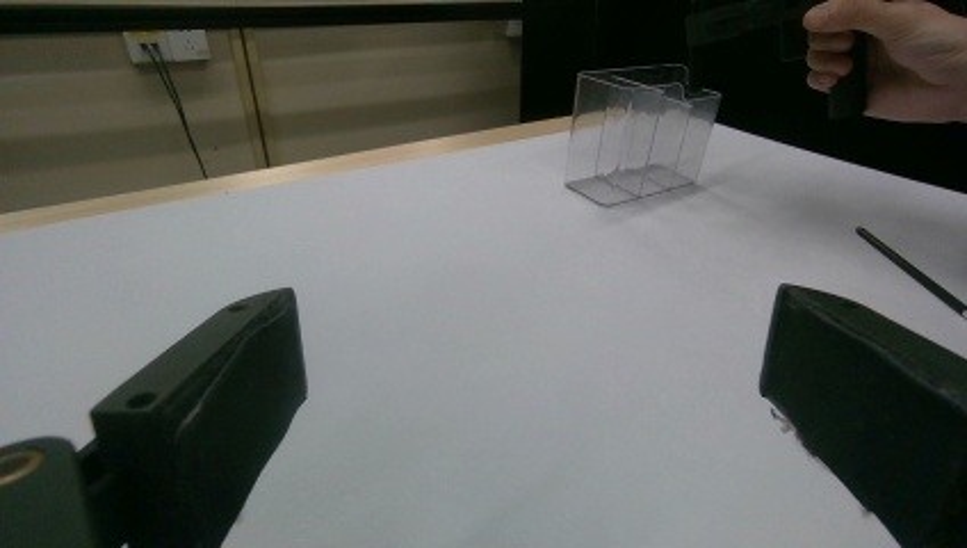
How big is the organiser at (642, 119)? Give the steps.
Real size ~ 12.3 cm
Edges: (634, 197), (651, 68)
Size in the image = sqrt((651 - 634)**2 + (197 - 68)**2) = 130 px
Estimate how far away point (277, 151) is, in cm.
150.2
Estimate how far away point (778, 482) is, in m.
0.210
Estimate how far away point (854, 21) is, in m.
0.345
